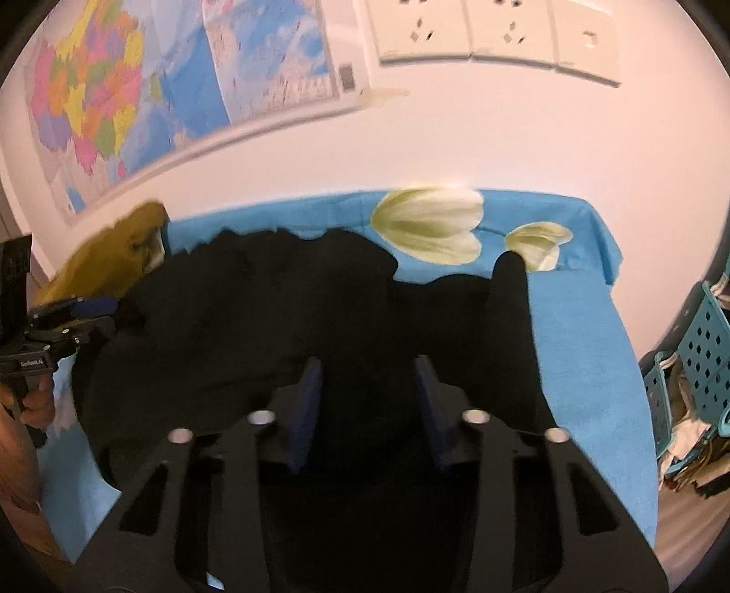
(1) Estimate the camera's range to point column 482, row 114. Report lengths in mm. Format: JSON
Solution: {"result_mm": 208}
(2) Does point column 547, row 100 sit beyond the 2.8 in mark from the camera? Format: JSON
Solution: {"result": true}
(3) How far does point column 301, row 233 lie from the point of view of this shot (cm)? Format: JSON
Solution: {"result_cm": 32.5}
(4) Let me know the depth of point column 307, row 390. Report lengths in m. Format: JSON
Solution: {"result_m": 0.094}
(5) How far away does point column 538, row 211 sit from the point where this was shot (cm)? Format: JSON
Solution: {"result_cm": 25.5}
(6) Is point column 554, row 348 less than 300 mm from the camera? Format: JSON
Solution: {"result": true}
